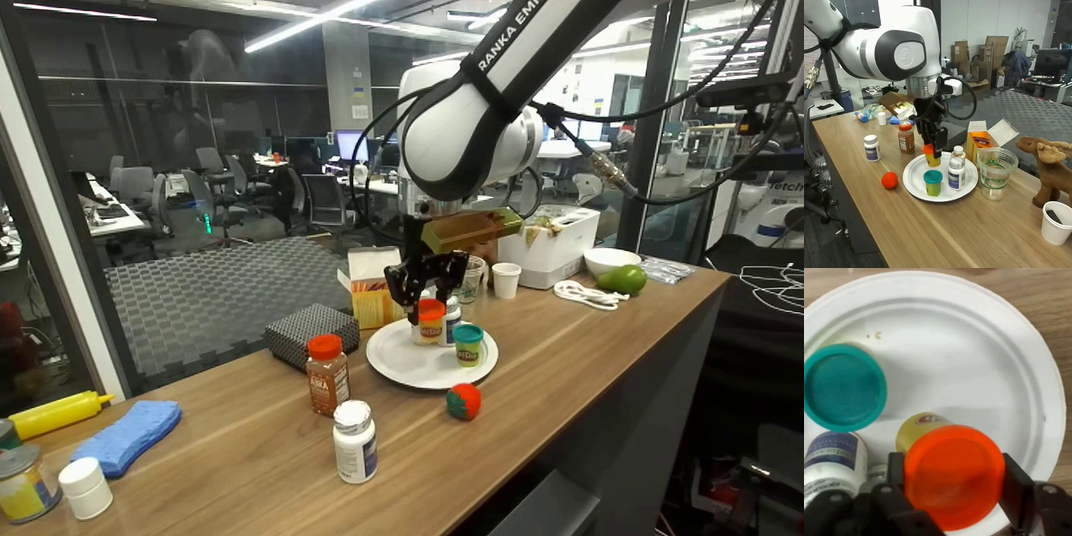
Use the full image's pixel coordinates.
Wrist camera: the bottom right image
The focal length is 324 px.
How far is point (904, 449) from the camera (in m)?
0.171
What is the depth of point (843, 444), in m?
0.217
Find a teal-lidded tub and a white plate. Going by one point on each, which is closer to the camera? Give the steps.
Teal-lidded tub: at (842, 387), depth ≈ 18.5 cm
White plate: at (955, 368), depth ≈ 23.1 cm
Compare the depths: 18.5 < 23.1
Closer to the camera: teal-lidded tub
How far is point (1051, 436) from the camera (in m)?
0.229
